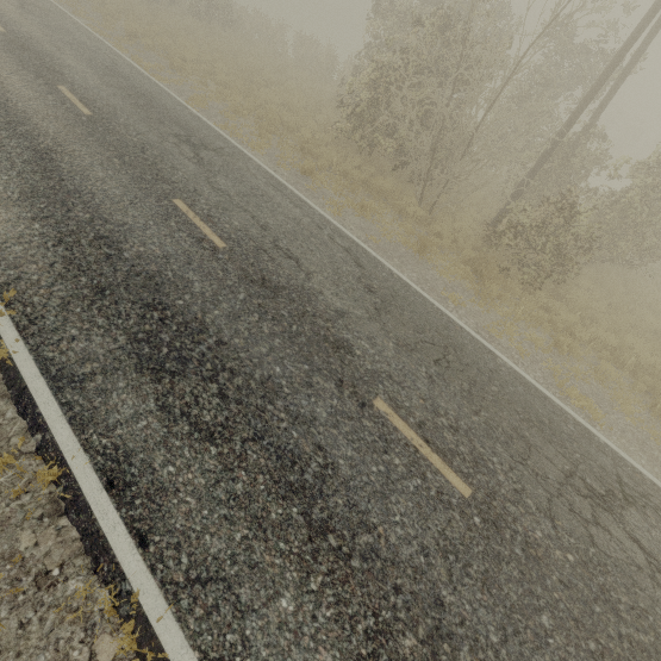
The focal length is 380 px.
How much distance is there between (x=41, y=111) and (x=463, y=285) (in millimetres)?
11251

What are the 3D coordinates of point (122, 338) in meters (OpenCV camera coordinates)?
(-2.89, 0.11, 5.15)

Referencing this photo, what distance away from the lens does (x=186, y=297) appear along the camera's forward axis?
6040mm

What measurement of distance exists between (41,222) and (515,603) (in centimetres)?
865

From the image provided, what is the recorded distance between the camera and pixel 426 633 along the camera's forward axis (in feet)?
13.4

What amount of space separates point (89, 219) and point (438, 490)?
23.5 feet

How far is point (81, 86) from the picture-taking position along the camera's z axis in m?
10.1

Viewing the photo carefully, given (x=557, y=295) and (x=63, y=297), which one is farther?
(x=557, y=295)

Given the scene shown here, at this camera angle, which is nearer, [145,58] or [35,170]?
[35,170]

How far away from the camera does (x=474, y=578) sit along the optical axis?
4628 mm

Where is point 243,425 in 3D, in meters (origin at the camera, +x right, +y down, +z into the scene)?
(-1.12, 1.21, 4.90)

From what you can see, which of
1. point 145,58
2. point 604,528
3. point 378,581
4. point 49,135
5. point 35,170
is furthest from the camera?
point 145,58

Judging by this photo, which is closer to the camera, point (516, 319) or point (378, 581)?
point (378, 581)

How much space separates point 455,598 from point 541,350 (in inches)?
257

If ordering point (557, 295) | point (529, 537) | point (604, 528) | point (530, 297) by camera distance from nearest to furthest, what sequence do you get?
point (529, 537), point (604, 528), point (530, 297), point (557, 295)

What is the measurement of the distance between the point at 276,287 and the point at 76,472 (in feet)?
13.6

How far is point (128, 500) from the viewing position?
12.9ft

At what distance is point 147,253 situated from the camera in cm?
642

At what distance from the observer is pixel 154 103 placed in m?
11.2

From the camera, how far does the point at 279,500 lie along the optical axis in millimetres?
4440

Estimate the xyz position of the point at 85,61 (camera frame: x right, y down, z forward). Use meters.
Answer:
(-7.94, -8.72, 11.54)

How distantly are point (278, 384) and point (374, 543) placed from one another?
231 cm

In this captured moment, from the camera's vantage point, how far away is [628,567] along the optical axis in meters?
5.53
